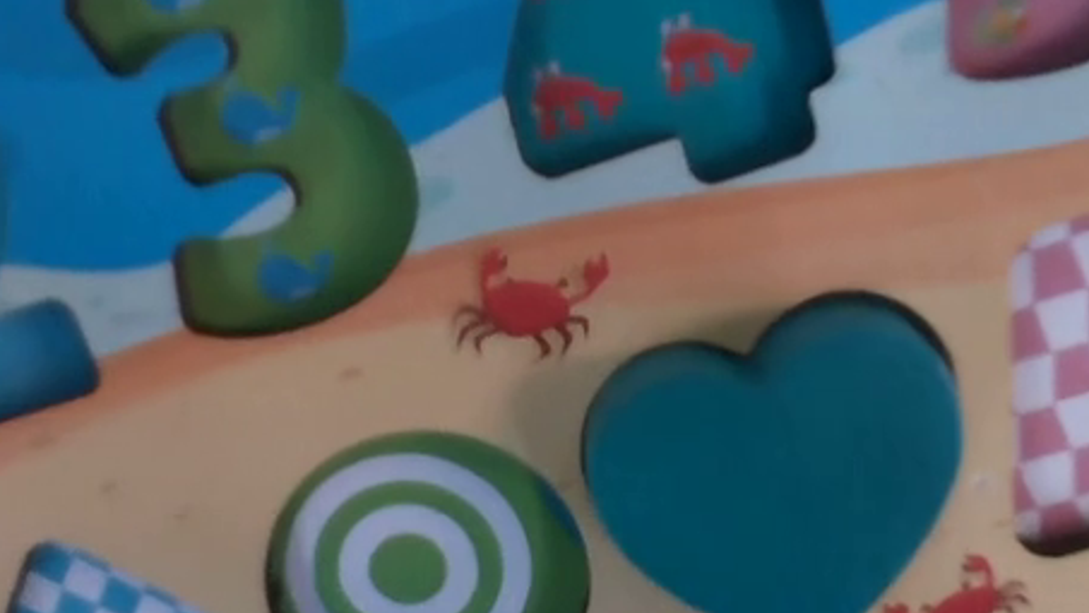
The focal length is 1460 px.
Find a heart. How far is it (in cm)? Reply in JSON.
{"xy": [770, 481], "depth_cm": 14.6}
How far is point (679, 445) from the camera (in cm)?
14.5
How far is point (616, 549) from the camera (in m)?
0.157
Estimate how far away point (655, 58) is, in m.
0.136
